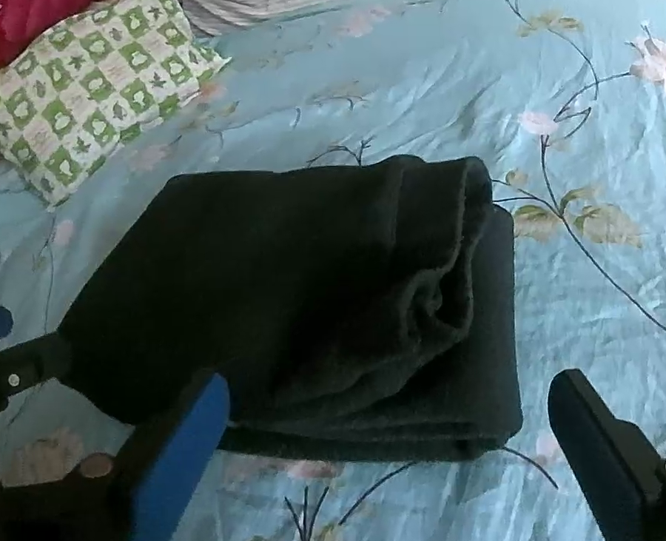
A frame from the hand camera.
Compare the point at (8, 323) with the point at (656, 69): which one is closer to the camera?
The point at (8, 323).

How long would a straight line from the point at (155, 13) to the point at (388, 41) be, in centimetres?
Around 36.4cm.

By how much does the camera's distance to the point at (40, 266) exceed its distance to the point at (140, 403), in centimetres?
Around 19.5cm.

Which of the two, the point at (155, 13) or the point at (109, 442), is further from the camera?
The point at (155, 13).

